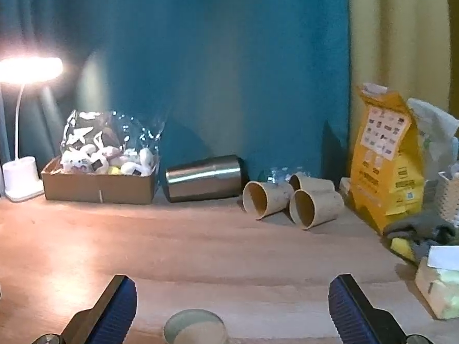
<question>If you walked around to the far side and faced the camera, would the desk lamp be on your left or right relative to the paper cup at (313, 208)?</question>
<answer>right</answer>
<question>Is the claim 'the paper cup is not on the right side of the photo' correct?</question>
<answer>no</answer>
<question>To drag the cardboard box at (129, 189) toward the centre of the photo, which way should it be pulled, left or right?</question>
<answer>right</answer>
<question>If the photo were rotated a quarter turn clockwise, would the desk lamp end up nearer the top or bottom?</question>
<answer>top</answer>
